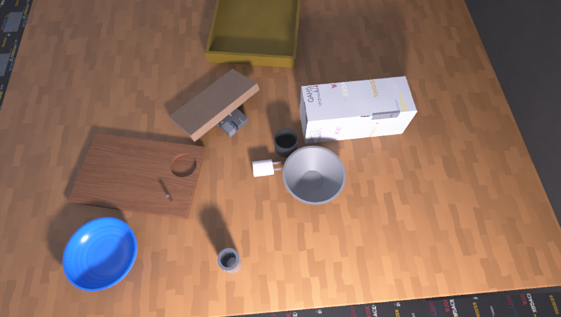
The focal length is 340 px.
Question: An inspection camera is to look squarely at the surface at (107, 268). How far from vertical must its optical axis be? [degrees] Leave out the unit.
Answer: 0

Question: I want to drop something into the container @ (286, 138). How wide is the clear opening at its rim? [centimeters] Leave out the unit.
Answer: 4

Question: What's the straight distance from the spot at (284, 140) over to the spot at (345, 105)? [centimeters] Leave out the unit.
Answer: 14

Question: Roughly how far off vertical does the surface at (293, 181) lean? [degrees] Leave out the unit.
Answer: 45

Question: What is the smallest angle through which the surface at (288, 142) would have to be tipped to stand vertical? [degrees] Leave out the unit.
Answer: 89

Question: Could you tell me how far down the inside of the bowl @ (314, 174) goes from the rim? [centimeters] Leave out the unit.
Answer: 3

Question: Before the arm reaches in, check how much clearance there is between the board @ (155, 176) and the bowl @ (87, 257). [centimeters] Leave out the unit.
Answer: 3

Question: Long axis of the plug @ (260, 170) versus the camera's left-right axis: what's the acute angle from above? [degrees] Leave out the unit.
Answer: 8

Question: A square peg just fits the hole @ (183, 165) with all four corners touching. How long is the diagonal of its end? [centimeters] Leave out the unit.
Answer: 5

